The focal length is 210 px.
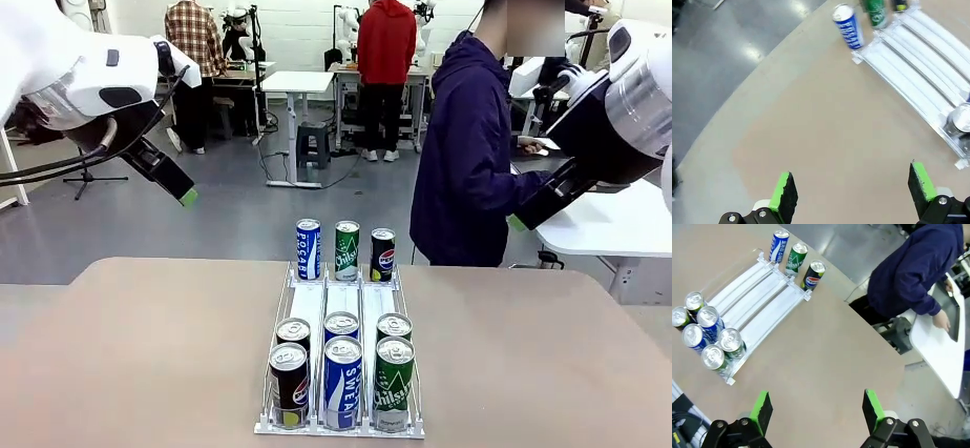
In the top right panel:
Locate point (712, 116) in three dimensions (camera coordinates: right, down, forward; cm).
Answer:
(-112.2, 5.1, 197.3)

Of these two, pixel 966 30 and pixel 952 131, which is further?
pixel 966 30

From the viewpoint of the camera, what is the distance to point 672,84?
8.230 feet

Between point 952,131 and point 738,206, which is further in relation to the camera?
point 738,206

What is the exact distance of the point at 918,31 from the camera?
477mm

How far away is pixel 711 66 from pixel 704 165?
3.627ft

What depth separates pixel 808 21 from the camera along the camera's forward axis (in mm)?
1785

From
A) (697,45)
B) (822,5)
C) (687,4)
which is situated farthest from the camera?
(687,4)

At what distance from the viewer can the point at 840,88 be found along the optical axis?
532 mm

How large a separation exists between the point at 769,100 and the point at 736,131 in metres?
0.440

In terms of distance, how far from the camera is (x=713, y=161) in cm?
184.4

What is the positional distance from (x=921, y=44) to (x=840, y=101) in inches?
10.10

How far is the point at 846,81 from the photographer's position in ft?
1.741

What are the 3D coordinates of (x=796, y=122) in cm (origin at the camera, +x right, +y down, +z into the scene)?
(-6.5, 2.8, 56.0)

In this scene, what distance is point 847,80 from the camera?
53.0cm

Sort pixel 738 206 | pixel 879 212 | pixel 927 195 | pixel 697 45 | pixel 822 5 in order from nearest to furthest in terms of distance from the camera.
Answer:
1. pixel 927 195
2. pixel 879 212
3. pixel 738 206
4. pixel 822 5
5. pixel 697 45

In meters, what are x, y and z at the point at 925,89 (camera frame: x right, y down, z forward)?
(0.243, -0.053, 0.444)

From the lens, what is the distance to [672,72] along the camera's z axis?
8.584 feet

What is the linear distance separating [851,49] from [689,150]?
7.357 ft

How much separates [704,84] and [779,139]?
2.039 metres

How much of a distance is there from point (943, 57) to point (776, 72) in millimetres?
1502

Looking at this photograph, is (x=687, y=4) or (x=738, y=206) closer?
(x=738, y=206)

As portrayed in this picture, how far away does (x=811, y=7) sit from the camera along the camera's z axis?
5.982 feet
